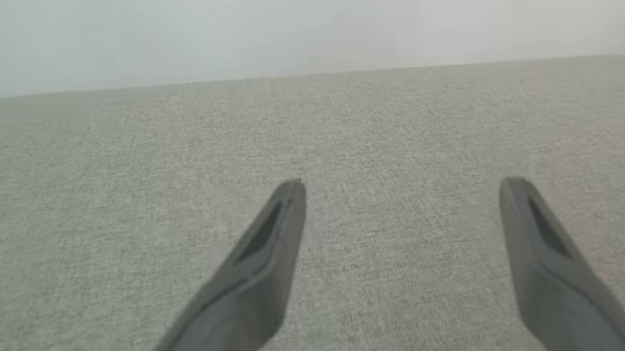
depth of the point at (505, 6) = 54.0 centimeters
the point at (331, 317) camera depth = 16.9 centimeters
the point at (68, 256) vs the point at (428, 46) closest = the point at (68, 256)
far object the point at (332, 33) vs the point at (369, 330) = the point at (332, 33)
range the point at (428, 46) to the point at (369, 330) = 45.3 centimeters
